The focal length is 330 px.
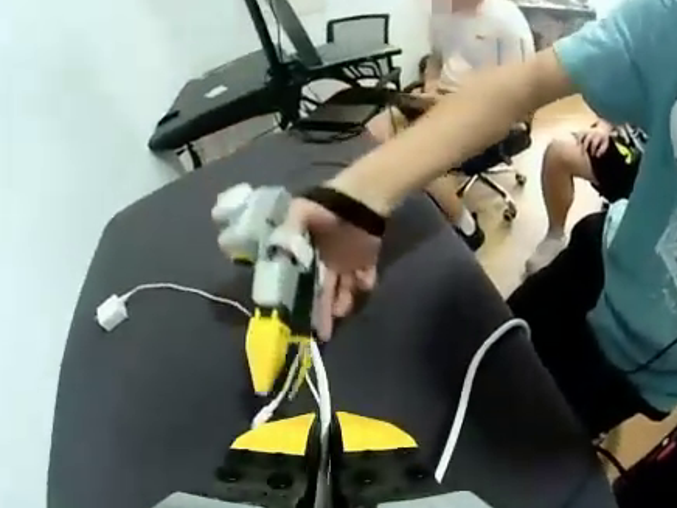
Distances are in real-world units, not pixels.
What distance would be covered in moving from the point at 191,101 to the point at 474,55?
4.082ft

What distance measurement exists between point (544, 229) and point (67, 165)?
1.728 meters

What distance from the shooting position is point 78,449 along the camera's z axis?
29.5cm

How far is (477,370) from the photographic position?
28.1 centimetres

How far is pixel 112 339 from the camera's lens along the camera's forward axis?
0.425m

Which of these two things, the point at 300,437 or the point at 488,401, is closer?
the point at 300,437

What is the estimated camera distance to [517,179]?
4.776 ft

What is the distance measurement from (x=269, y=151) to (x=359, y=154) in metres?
0.219

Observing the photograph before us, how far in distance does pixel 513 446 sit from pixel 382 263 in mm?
258

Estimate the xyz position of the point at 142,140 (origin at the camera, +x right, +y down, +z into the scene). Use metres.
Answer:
(-0.747, -0.449, 1.048)

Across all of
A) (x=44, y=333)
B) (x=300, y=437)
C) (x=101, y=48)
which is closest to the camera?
(x=300, y=437)

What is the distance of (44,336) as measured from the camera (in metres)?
0.395

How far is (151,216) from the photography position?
2.127 ft

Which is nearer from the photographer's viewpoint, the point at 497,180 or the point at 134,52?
the point at 134,52

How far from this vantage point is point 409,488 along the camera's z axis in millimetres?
61

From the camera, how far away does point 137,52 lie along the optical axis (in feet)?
3.676

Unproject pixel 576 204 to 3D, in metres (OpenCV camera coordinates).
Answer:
(1.159, -0.252, 1.270)

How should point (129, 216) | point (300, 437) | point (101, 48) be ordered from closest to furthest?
point (300, 437), point (129, 216), point (101, 48)

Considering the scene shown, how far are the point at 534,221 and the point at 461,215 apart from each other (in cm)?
40.2

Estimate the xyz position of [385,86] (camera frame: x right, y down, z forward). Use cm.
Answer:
(24.4, -83.1, 146.8)

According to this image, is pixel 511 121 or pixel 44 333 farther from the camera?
pixel 44 333

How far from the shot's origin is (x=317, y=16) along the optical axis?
1.821 meters

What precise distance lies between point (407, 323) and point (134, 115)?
1.250 m
